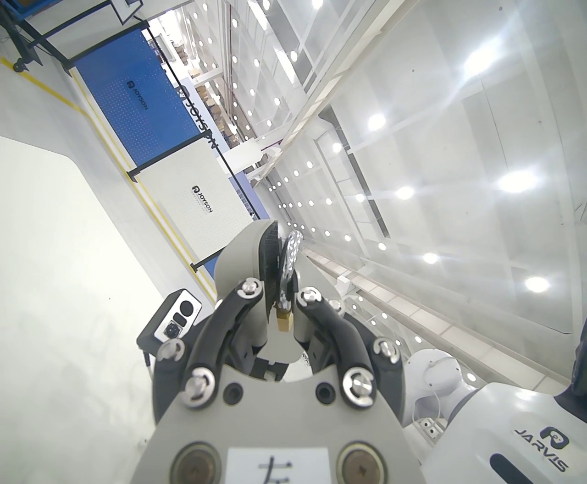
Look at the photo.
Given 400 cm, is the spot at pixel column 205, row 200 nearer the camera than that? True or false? True.
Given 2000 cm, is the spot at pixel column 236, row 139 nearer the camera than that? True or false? True.
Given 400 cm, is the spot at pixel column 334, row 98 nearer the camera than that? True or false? False.
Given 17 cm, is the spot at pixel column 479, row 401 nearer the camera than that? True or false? False.
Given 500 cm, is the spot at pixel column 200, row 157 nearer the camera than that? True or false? True.
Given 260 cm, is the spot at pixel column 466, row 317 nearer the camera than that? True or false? False.
